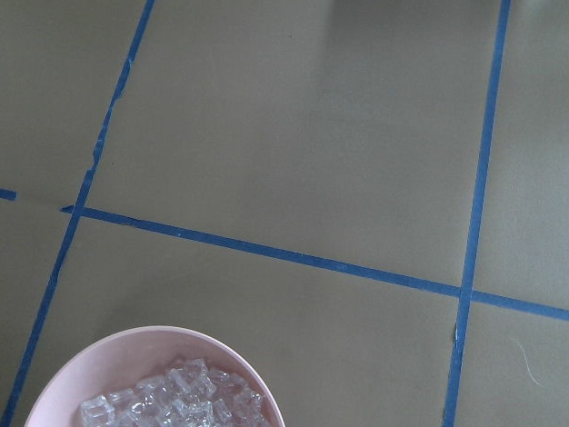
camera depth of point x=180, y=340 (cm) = 33.9
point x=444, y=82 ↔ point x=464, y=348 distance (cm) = 27.5
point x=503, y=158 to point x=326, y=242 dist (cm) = 20.1
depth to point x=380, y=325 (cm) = 40.2
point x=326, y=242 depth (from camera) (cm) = 42.2
